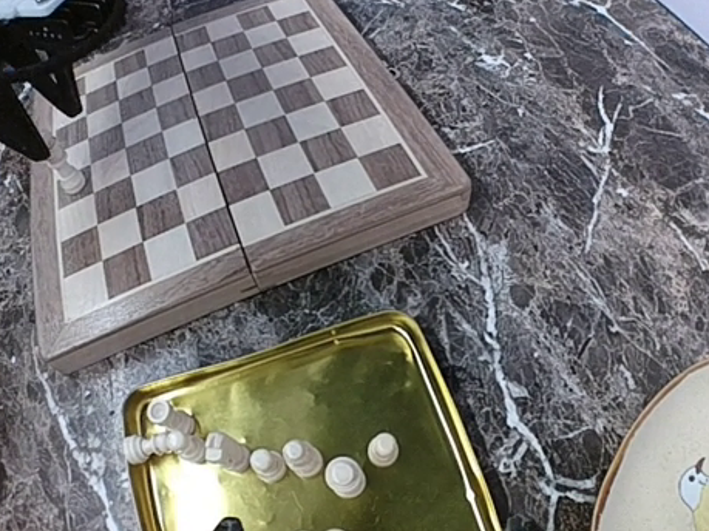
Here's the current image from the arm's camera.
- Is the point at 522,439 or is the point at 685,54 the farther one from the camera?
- The point at 685,54.
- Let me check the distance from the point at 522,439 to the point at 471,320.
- 7.5 centimeters.
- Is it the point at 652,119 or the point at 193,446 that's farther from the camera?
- The point at 652,119.
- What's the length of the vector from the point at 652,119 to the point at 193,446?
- 40.6 centimeters.
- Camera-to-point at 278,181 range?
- 32.8 centimeters.
